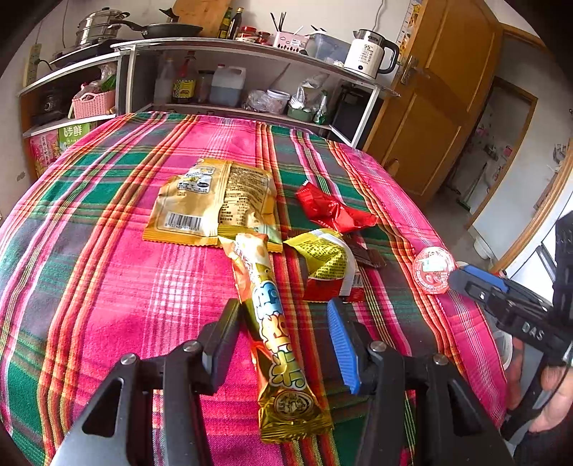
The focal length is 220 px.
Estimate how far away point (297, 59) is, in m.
0.640
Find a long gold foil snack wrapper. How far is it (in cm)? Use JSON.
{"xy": [291, 413], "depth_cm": 7.3}
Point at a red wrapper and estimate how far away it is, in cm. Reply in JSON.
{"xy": [321, 208], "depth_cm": 20.5}
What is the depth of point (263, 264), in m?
0.116
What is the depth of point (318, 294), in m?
0.142
